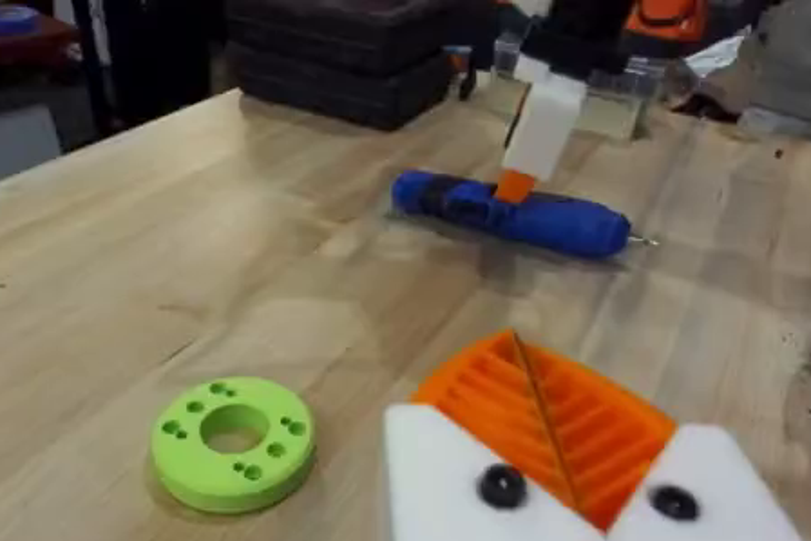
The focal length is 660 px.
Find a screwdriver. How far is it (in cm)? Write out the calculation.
Location: (567, 225)
Edge pixels: (394, 191), (656, 243)
Apparent size = √((656 - 394)² + (243 - 191)²) = 267 px
Real size ≈ 23.9 cm
Distance = focal length × real size / apparent size = 660 × 23.9 / 267 = 59.1 cm
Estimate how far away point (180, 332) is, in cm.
46.6
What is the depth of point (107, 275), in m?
0.515
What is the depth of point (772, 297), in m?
0.534
